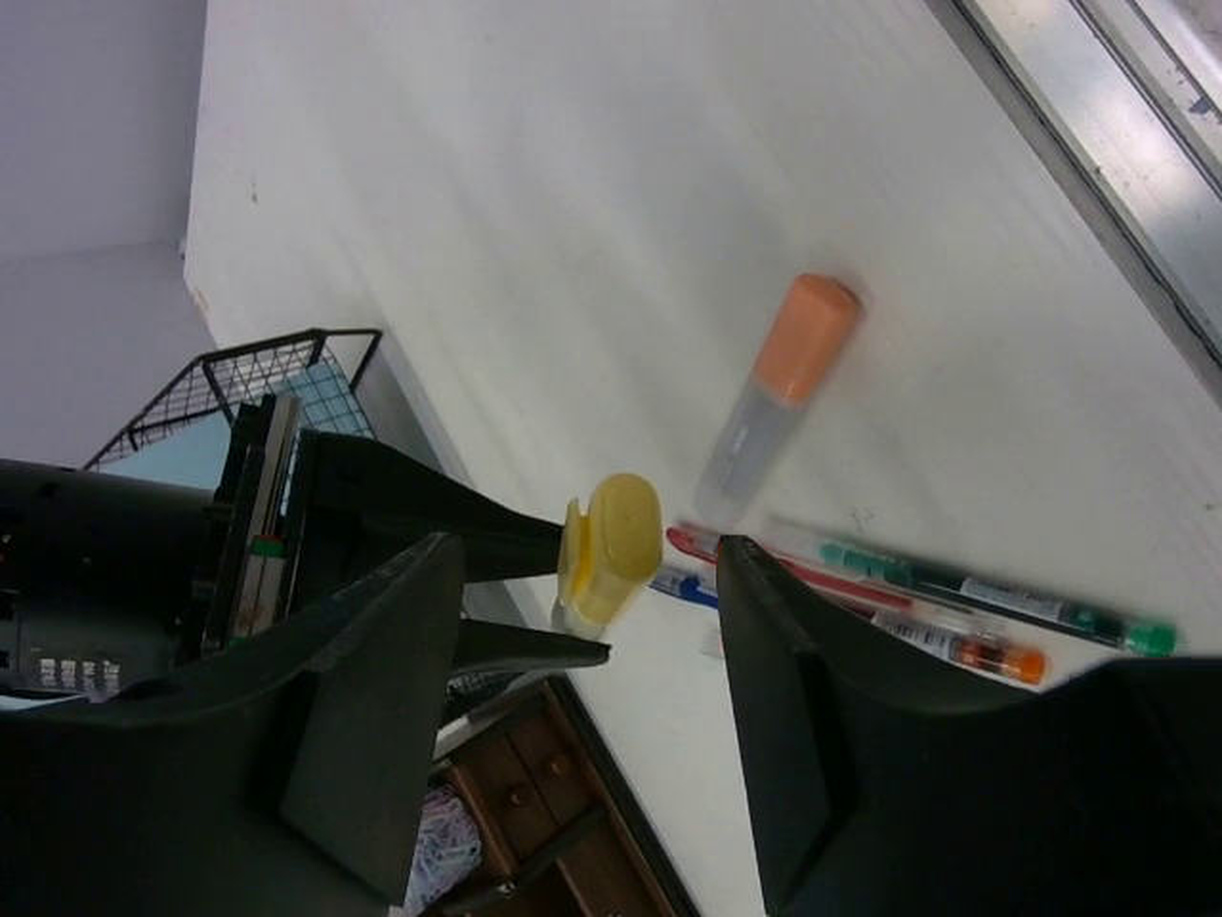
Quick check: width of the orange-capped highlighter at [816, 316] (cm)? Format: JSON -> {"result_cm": 2.4}
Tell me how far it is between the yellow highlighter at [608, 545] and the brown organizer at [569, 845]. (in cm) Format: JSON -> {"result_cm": 35.7}
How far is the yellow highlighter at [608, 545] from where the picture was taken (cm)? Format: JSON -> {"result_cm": 14.7}
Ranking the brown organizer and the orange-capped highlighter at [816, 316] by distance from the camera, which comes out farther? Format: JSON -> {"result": "brown organizer"}
